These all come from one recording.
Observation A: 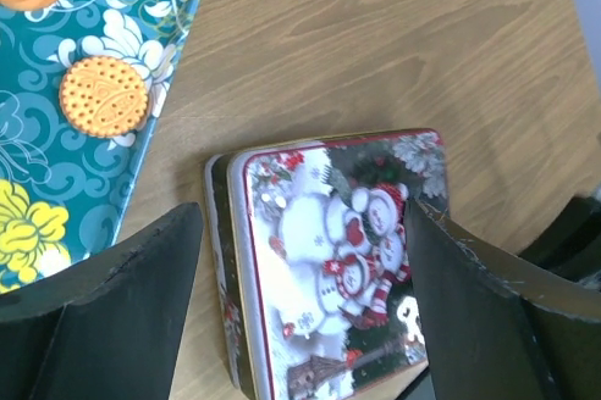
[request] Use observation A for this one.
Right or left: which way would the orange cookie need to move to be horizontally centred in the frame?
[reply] right
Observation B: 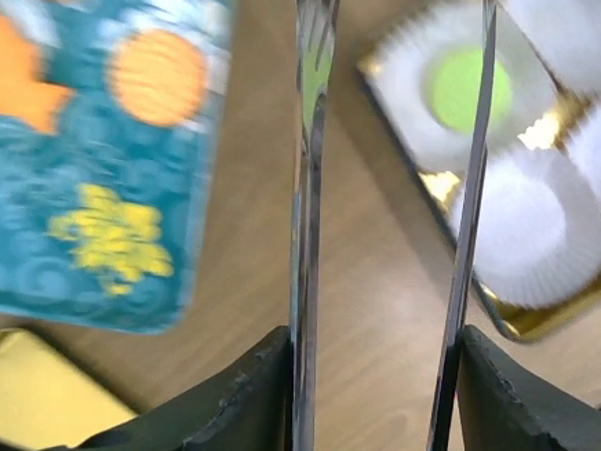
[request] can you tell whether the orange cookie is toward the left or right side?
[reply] left
